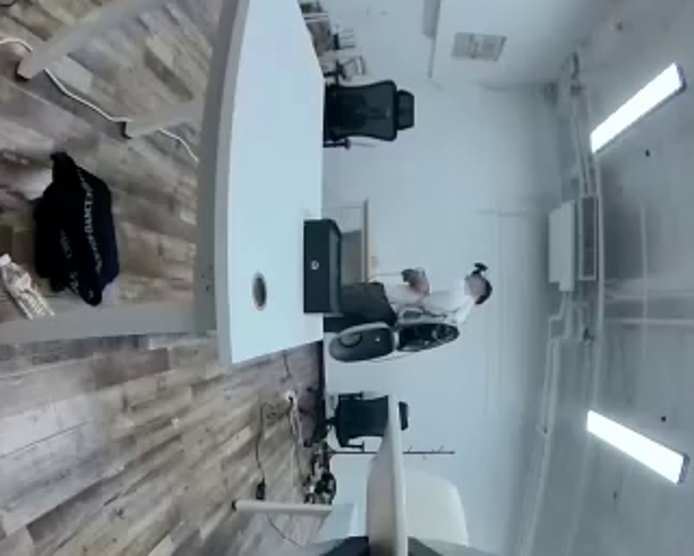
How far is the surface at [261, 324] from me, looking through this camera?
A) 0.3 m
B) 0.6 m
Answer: B) 0.6 m
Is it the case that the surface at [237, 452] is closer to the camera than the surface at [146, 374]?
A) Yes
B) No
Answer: B) No
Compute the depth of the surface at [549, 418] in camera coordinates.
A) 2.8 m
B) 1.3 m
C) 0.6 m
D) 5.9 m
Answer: A) 2.8 m
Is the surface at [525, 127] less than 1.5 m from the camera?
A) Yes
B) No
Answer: B) No
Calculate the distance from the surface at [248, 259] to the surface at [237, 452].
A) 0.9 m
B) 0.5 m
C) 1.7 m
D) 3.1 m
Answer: C) 1.7 m
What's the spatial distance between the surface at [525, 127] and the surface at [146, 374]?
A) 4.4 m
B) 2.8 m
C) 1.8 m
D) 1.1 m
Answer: A) 4.4 m
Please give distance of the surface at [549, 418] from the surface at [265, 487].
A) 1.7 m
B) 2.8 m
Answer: B) 2.8 m
